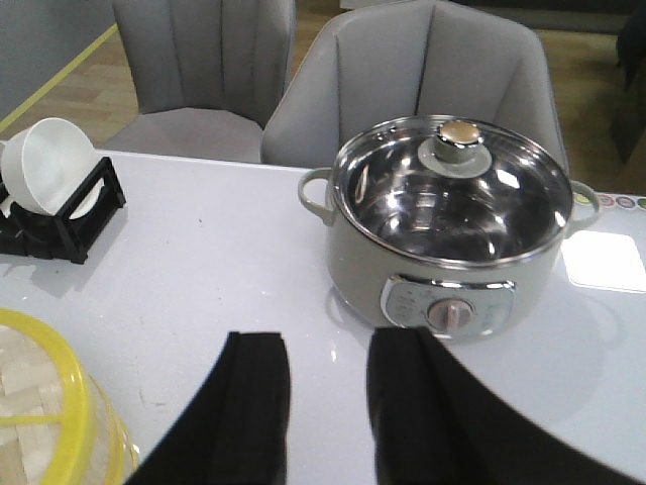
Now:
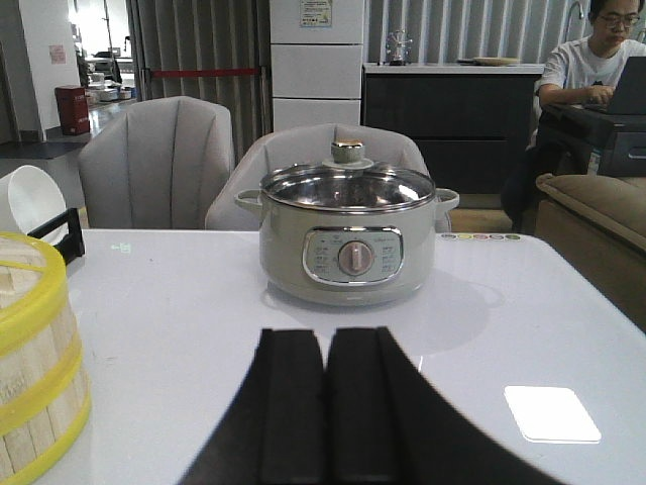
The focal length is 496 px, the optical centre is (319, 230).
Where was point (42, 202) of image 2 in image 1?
[70, 149]
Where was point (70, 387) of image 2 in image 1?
out of view
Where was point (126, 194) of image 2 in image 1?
[172, 47]
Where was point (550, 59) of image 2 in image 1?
out of view
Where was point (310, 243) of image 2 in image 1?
[392, 289]
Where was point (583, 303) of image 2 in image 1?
out of view
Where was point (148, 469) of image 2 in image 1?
out of view
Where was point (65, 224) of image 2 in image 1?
[99, 181]
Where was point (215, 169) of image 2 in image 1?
[272, 29]
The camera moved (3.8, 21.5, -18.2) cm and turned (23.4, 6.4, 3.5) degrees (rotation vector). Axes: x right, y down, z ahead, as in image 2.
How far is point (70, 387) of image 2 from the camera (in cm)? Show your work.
In image 1: out of view, so can't triangulate
Depth ≈ 41.9 cm
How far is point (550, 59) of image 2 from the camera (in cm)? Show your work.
In image 1: out of view, so can't triangulate
Depth ≈ 229.0 cm
